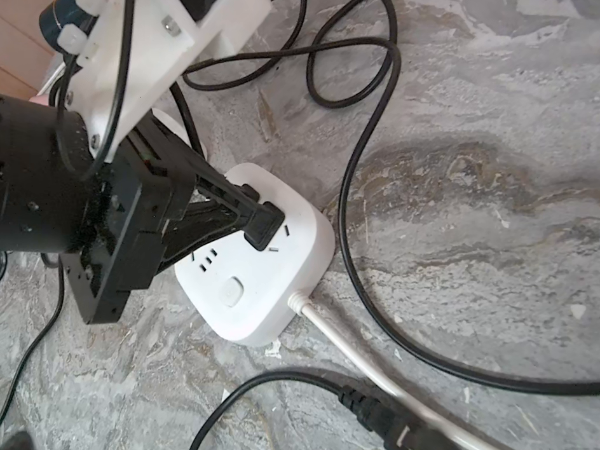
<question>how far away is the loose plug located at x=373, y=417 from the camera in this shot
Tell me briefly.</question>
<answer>Maybe 8.6 inches.</answer>
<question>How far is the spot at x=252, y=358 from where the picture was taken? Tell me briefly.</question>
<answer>About 11.2 inches from the camera.</answer>
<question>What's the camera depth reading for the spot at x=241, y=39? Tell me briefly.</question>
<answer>Maybe 6.4 inches.</answer>
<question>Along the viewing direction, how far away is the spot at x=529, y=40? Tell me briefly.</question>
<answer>It's roughly 10.3 inches from the lens.</answer>
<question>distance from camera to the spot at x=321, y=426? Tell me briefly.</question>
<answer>About 9.8 inches.</answer>
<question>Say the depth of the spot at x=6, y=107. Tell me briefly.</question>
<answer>5.0 inches.</answer>
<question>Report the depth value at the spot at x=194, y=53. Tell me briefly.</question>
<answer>It's roughly 5.9 inches from the lens.</answer>
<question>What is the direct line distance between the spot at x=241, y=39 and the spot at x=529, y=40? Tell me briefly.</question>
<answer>Looks like 7.1 inches.</answer>
